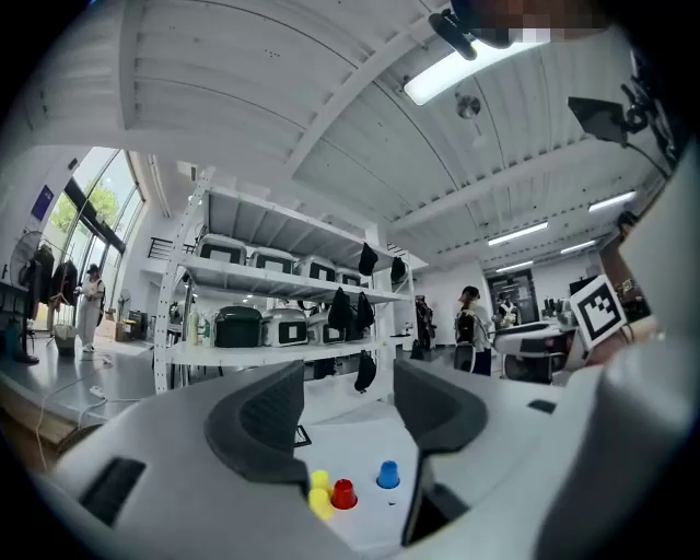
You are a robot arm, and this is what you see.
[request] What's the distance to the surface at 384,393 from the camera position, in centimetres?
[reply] 117.5
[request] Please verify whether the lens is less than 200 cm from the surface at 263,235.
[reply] Yes.
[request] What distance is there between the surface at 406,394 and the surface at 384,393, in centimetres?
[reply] 142.1
